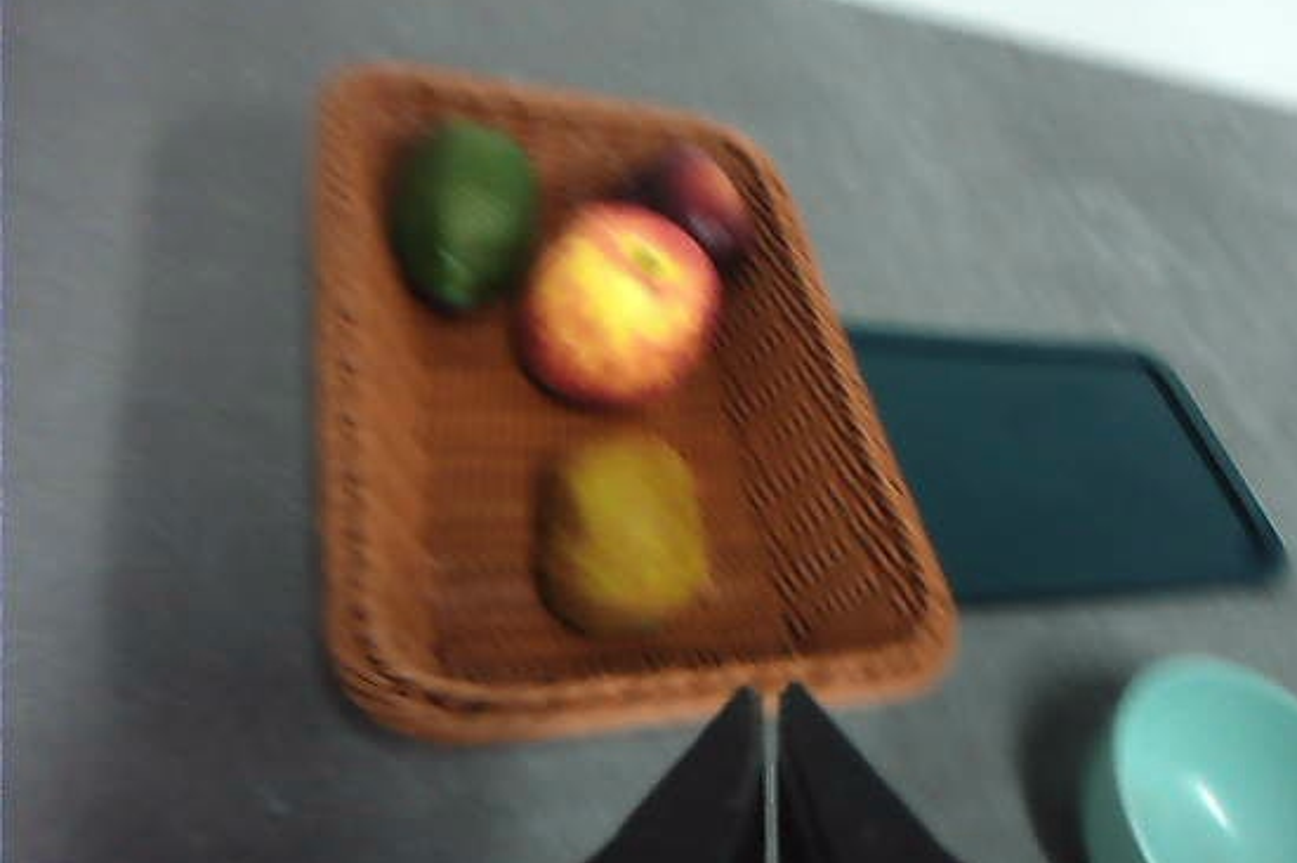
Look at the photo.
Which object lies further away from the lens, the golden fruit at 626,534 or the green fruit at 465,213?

green fruit

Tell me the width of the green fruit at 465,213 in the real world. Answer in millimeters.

53

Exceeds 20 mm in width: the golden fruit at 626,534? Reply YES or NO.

YES

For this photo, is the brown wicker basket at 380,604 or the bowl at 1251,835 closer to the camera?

brown wicker basket

